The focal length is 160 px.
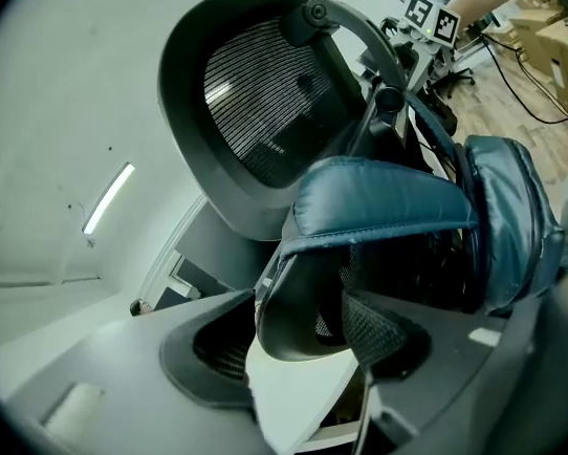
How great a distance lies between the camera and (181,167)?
9.047ft

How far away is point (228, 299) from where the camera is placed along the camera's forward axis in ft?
0.245

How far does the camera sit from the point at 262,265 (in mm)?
522

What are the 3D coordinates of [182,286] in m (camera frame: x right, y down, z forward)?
(-2.161, 1.273, 3.032)

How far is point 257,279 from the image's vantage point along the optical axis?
1.674 feet

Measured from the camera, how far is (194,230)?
503 mm

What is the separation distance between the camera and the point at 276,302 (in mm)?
87

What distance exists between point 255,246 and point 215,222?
0.158 metres

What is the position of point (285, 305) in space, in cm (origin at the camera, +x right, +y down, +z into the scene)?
(0.0, 4.5, 8.7)

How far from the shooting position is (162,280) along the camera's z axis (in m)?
2.849

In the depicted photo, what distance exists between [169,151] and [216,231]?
3.151 m

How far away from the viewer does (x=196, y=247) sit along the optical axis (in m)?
0.493

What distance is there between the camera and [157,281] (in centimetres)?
273.8

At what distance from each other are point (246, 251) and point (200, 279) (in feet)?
1.674

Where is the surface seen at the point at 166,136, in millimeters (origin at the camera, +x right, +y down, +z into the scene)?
(-2169, -1585, 2271)
